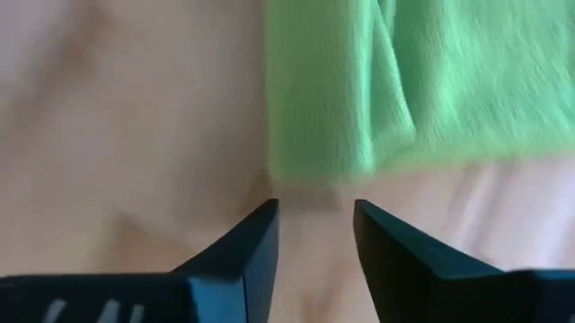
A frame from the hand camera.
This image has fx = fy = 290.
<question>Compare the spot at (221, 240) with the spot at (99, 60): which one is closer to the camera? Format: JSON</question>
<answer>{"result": "spot at (221, 240)"}</answer>
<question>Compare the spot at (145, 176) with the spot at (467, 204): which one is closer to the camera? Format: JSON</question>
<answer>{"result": "spot at (145, 176)"}</answer>
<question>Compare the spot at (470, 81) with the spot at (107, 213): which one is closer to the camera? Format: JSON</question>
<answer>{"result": "spot at (107, 213)"}</answer>
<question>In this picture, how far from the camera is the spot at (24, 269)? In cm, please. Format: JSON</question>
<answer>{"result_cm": 9.2}</answer>
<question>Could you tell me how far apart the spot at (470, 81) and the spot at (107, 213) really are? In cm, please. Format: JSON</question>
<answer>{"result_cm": 14.5}</answer>
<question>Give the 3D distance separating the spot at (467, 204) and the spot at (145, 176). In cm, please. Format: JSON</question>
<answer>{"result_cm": 12.5}</answer>
